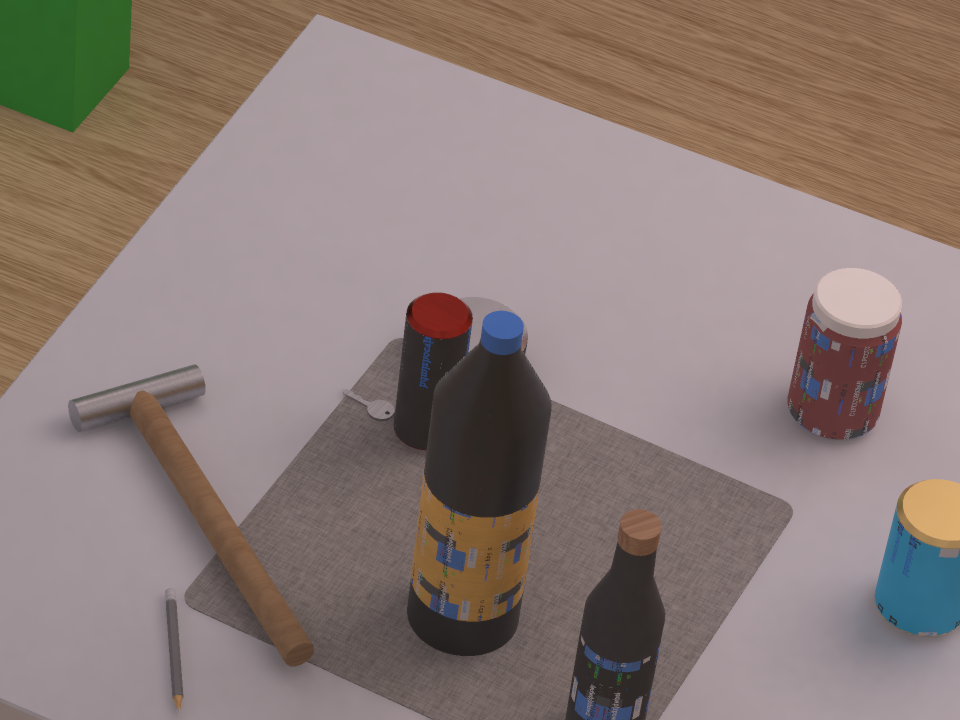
[request] Tell me the distance between the camera and the jar at [845, 353]. Report lengths in meters. Tell me briefly.
[reply] The jar at [845, 353] is at a depth of 3.04 meters.
[request] Can you tell how far the bottle at [621, 630] is from the camera in meters? Answer in a sentence.
[reply] The camera's distance to the bottle at [621, 630] comes out to 2.73 meters.
[request] In this picture, how far from the camera is the pencil at [174, 647] in meters? Tell me briefly.
[reply] The scene depth at the pencil at [174, 647] is 2.87 meters.
